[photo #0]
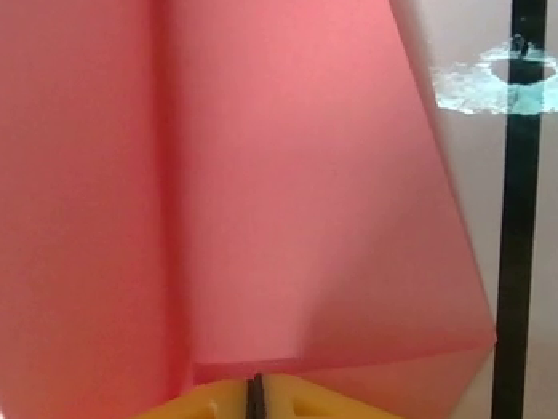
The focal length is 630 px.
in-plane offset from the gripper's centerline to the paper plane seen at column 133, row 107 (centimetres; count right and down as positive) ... -2.0, -3.7
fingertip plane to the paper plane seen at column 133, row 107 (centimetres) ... 2.9
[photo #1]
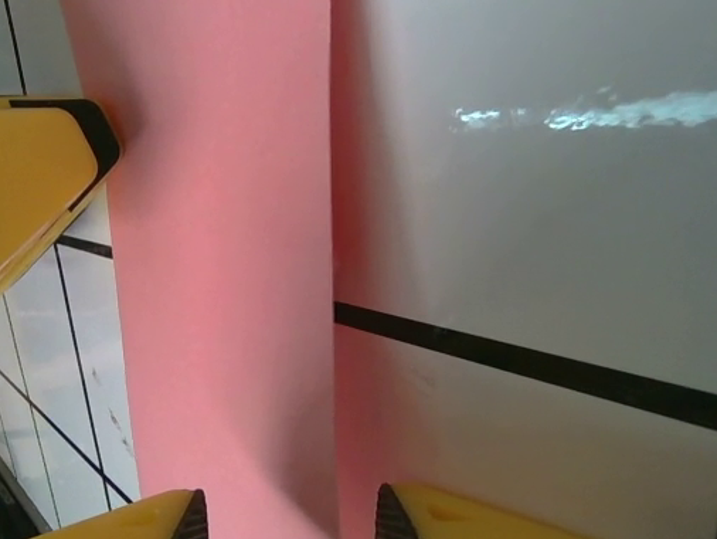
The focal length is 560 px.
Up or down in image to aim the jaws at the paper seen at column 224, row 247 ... up
